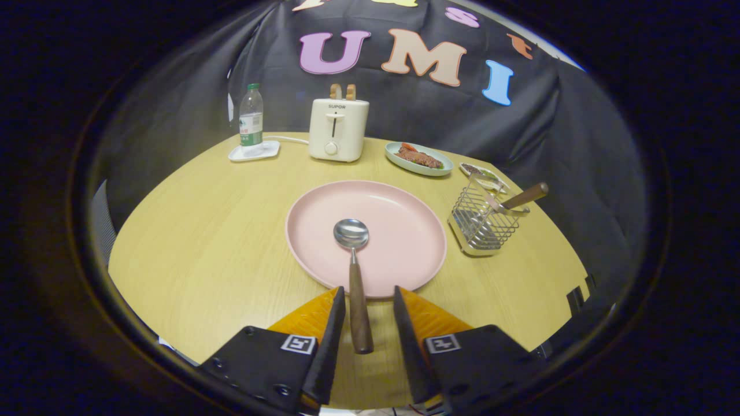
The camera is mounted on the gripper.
[request] Which object has the greater depth, the small white tray at (254, 152) or the wooden-handled utensil at (520, 199)?
[reply] The small white tray
[request] Which object has the greater depth, the pink plate at (399, 231) or the white toaster at (339, 130)?
[reply] The white toaster
[request] Which object has the greater depth, the spoon at (354, 271) or the spot at (392, 84)?
[reply] The spot at (392, 84)
[request] Which object has the greater depth, the spot at (362, 77) or the spot at (256, 188)?
[reply] The spot at (362, 77)
[request] Which object has the greater depth, the spot at (296, 244) or the spot at (262, 335)?
[reply] The spot at (296, 244)
[request] Which object has the greater depth, the spot at (324, 300) or the spot at (465, 155)?
[reply] The spot at (465, 155)
